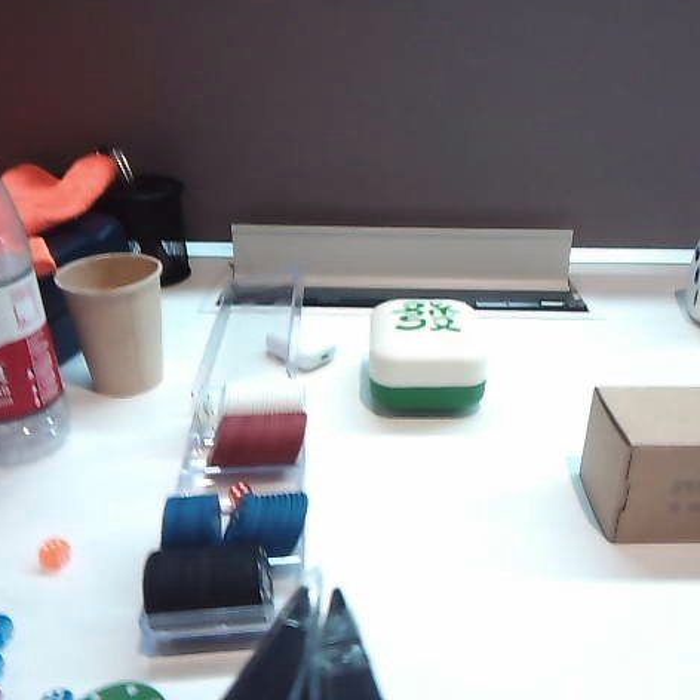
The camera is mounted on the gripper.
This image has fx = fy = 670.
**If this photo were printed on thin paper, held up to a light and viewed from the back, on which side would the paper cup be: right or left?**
right

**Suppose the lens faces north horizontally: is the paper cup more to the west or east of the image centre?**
west

